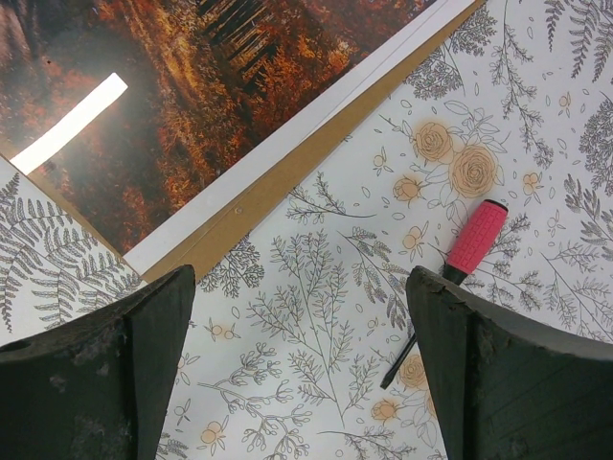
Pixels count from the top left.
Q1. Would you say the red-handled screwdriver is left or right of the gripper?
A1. right

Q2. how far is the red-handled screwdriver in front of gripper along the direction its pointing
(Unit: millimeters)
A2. 82

